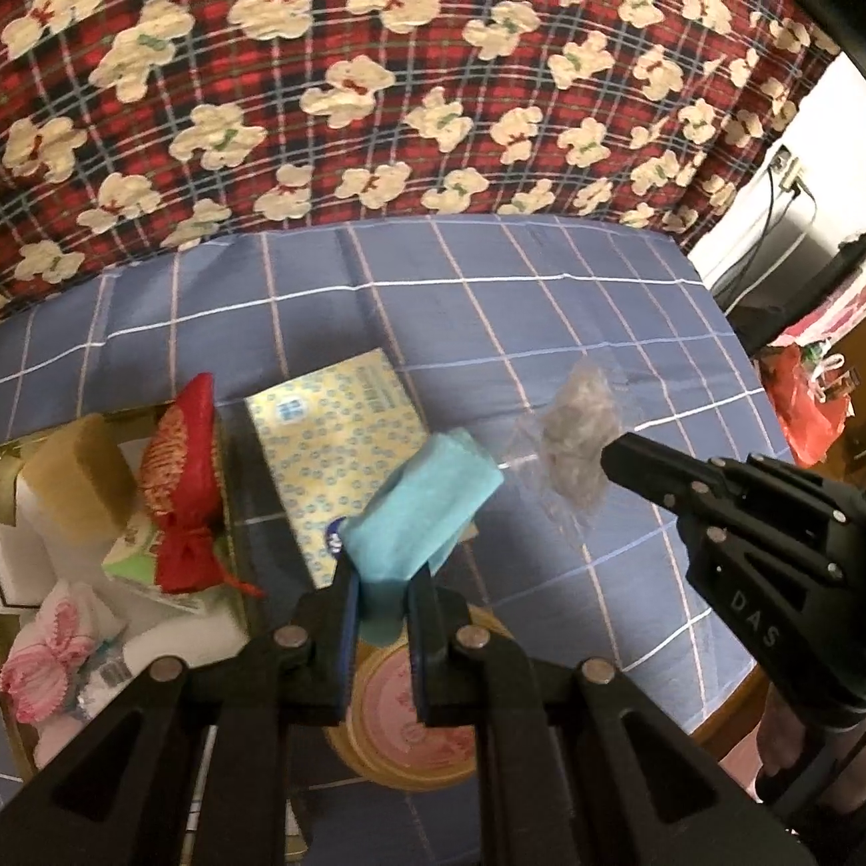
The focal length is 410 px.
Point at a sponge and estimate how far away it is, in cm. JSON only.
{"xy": [81, 479], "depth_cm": 17.3}
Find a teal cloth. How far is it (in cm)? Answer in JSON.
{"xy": [414, 521], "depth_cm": 10.8}
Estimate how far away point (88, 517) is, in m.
0.18
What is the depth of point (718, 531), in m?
0.09
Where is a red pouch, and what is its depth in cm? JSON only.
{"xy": [181, 458], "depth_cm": 19.1}
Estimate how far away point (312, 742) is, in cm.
20.5
